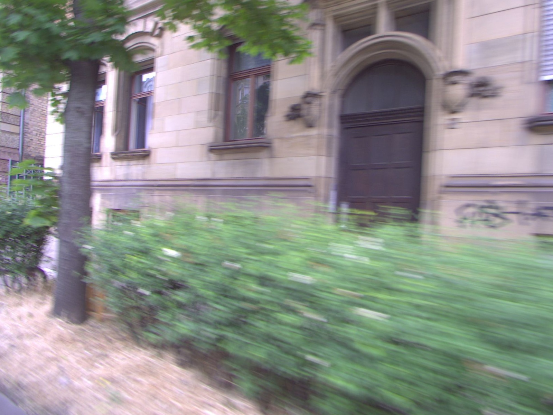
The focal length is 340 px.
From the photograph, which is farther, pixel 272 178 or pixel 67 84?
pixel 272 178

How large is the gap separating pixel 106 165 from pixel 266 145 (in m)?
4.42

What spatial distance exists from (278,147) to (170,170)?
249cm

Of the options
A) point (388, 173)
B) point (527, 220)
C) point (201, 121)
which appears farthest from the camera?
point (201, 121)

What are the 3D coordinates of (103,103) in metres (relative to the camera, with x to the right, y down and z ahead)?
(-4.30, -2.48, 8.52)

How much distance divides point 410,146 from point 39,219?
4.50 metres

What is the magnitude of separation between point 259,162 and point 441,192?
2799 mm

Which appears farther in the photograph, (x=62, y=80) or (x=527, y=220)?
(x=527, y=220)

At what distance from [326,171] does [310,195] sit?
1.41 feet

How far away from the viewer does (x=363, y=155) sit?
5172mm

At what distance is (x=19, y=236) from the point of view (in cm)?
345

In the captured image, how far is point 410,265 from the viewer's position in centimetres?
474

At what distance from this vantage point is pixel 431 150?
4405 millimetres

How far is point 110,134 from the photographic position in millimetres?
7832

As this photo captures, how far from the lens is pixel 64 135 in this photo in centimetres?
305

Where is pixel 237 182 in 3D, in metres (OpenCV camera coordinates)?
(-0.66, -0.42, 5.86)

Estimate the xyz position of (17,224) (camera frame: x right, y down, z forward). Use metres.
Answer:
(-2.62, 0.17, 3.43)

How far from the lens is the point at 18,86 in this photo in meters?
2.87

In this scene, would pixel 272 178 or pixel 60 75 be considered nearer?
pixel 60 75

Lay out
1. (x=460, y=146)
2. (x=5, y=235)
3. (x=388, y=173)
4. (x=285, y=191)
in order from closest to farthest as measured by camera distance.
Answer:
(x=5, y=235) → (x=460, y=146) → (x=388, y=173) → (x=285, y=191)

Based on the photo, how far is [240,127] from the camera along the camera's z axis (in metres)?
6.73

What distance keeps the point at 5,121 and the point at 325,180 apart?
446 inches

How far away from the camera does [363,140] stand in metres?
5.17
